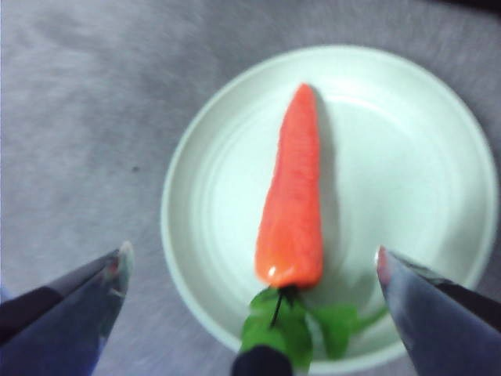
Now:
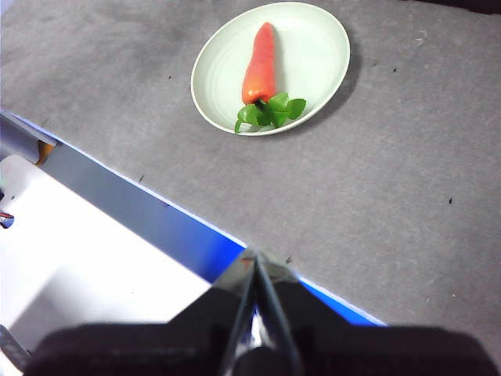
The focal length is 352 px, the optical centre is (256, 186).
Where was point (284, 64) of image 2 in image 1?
[338, 177]
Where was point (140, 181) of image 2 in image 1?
out of view
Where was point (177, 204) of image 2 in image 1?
out of view
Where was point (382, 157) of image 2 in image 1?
out of view
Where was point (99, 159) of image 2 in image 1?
hidden
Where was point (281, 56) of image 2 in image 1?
[332, 155]
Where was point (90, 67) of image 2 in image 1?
[21, 131]
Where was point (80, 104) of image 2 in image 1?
[4, 199]
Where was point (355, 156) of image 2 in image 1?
out of view
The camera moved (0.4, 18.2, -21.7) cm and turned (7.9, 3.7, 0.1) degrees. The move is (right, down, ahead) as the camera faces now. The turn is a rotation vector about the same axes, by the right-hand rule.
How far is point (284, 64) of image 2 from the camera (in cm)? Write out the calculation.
Same point in image 1: (338, 177)
Lens distortion: small
Without the rotation = (338, 177) rotated by (-7.9, -3.7, -0.1) degrees = (315, 225)
Disparity in y = 225 - 64 = 161 px
Pixels from centre = 225 - 186 = 39 px
Depth = (focal length × move down - pixels from centre × move ahead) / disparity = (352 × 18.2 - 39 × (-21.7)) / 161 = (6406.4 - (-846.3)) / 161 = 7252.7 / 161 = 45.0 cm
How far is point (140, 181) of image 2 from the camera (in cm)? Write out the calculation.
Same point in image 1: out of view, so can't triangulate
Depth ≈ 44.5 cm
